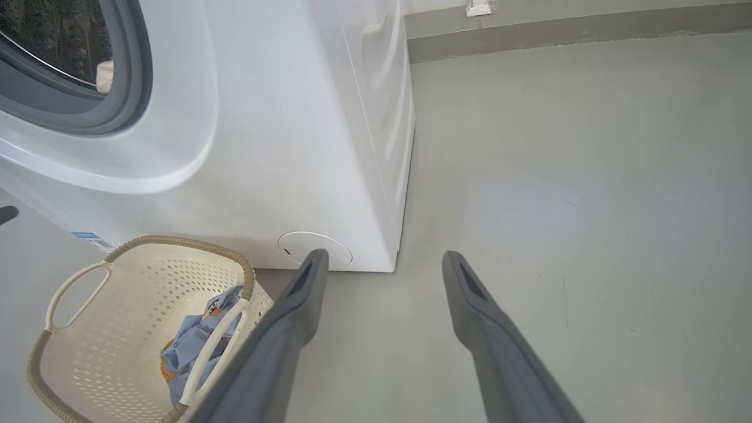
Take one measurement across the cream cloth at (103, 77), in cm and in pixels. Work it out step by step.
Actual span ≈ 3.7 cm
Endpoints: (103, 92), (105, 61)
Apparent span = sqrt((105 - 103)^2 + (92 - 61)^2) = 31 px
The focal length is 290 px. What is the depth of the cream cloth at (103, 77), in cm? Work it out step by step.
Depth = focal length * actual span / apparent span = 290 * 3.7 / 31 = 34.6 cm
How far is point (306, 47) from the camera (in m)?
0.190
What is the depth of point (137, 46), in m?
0.223
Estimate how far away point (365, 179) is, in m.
0.288
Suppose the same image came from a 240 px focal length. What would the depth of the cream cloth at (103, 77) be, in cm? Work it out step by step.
Depth = focal length * actual span / apparent span = 240 * 3.7 / 31 = 28.6 cm
